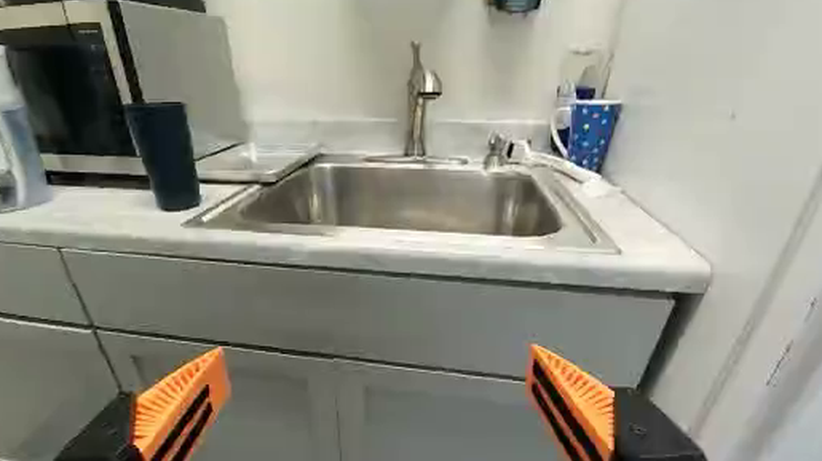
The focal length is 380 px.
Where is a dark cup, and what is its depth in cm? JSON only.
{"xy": [166, 155], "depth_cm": 59.7}
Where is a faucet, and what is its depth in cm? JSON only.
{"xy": [418, 107], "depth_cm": 88.5}
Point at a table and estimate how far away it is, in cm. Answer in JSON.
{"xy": [106, 233], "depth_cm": 57.7}
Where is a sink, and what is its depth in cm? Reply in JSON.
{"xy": [391, 198], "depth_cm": 93.6}
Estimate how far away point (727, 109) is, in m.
0.438
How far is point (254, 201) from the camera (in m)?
0.698
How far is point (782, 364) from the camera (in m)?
0.341
